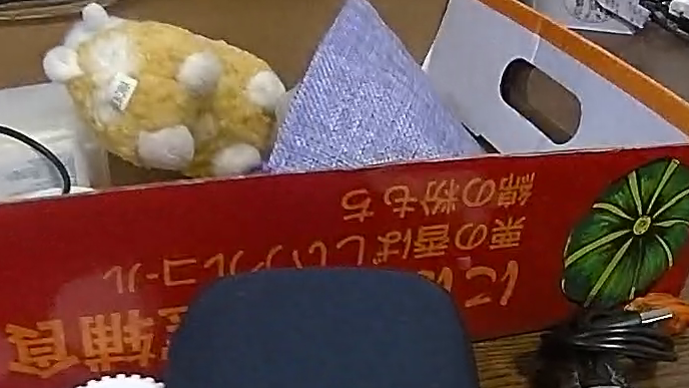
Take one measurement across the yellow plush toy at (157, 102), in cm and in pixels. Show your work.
True size: about 5.4 cm
Endpoints: (137, 165), (182, 28)
Apparent size = sqrt((182 - 137)^2 + (165 - 28)^2) = 144 px
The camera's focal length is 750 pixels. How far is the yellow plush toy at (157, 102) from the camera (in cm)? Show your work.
Depth = focal length * true size / apparent size = 750 * 5.4 / 144 = 28.1 cm
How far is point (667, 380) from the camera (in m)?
0.227
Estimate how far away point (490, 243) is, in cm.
21.6
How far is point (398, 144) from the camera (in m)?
0.274
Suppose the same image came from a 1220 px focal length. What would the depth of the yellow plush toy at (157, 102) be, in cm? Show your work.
Depth = focal length * true size / apparent size = 1220 * 5.4 / 144 = 45.8 cm
